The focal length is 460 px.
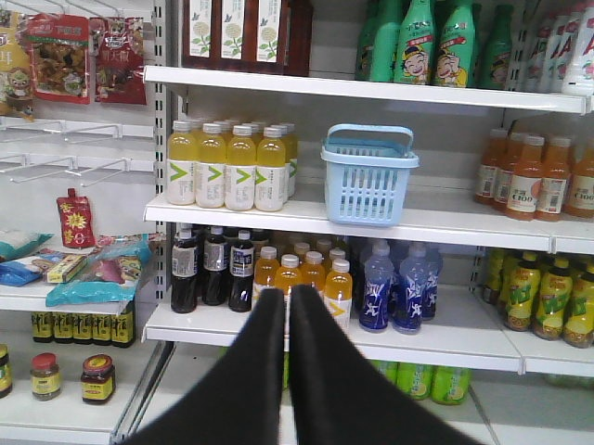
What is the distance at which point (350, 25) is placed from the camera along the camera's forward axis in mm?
1187

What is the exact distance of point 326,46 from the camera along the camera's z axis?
1207 millimetres

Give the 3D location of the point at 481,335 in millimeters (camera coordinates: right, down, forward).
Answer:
(488, 323, 1144)

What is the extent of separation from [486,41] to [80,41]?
1030 millimetres

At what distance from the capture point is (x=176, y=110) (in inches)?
51.56

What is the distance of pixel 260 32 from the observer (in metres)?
0.939

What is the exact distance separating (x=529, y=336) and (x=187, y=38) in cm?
106.2

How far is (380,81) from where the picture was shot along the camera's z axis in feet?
3.237

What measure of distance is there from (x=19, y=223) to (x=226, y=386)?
1.515 metres

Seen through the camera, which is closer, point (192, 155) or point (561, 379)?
point (192, 155)

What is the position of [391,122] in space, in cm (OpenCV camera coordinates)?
(29.7, -22.7, 127.2)

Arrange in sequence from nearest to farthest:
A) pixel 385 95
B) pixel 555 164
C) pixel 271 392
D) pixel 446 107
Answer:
pixel 271 392, pixel 385 95, pixel 555 164, pixel 446 107

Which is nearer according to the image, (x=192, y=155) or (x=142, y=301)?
(x=192, y=155)

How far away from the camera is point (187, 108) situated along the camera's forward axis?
1.283 metres

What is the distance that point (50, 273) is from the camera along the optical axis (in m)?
1.109

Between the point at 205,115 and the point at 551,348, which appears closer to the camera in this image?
the point at 551,348

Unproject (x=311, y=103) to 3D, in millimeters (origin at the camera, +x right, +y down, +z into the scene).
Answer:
(76, -281, 1269)

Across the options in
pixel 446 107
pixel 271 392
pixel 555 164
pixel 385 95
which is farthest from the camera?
pixel 446 107

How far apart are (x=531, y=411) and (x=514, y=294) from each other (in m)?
0.354

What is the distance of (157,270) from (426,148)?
84.7 cm

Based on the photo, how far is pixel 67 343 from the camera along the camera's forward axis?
1.400m

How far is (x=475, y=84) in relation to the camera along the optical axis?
3.873 feet

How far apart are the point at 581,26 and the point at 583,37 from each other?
0.024 m
